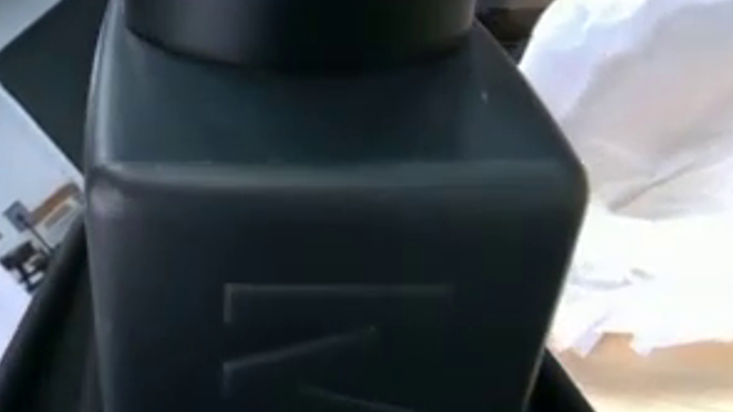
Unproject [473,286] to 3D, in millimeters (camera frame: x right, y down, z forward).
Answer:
(8, 6, 63)

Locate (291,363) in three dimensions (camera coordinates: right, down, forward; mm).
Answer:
(-6, 13, 64)

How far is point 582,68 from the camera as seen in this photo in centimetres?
58.5

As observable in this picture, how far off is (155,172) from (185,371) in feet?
0.056

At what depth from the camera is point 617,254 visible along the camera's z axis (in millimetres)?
470

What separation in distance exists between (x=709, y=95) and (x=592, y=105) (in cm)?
8.2

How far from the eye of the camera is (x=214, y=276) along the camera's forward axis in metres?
0.059

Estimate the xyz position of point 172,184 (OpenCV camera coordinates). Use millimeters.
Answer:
(-14, -1, 56)

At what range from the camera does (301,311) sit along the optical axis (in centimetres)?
6.2

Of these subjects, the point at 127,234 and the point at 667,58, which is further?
the point at 667,58

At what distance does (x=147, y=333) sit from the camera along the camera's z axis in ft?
0.199

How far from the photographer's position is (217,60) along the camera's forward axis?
6.7 cm

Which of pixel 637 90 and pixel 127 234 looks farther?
pixel 637 90

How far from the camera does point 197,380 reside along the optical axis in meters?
0.063

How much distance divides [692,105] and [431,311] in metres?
0.595

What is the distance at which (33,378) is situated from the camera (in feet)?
0.270

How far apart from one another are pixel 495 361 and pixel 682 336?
0.371 meters

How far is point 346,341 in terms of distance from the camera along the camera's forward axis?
0.208 feet

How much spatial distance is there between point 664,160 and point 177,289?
57.7 cm
